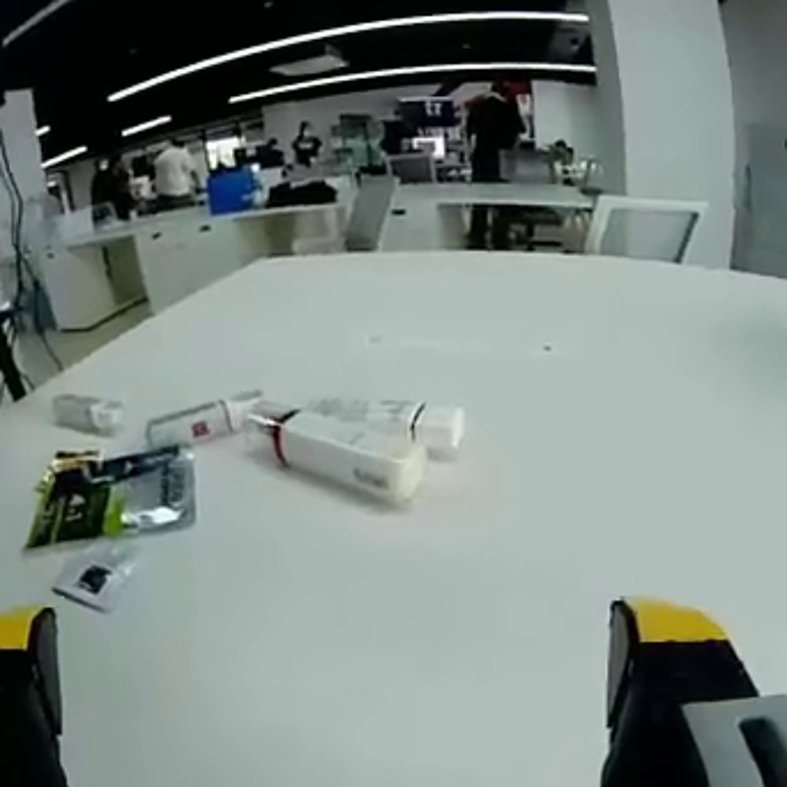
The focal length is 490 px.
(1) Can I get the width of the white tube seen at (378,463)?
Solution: 4.8 cm
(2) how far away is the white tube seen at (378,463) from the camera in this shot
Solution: 35.3 cm
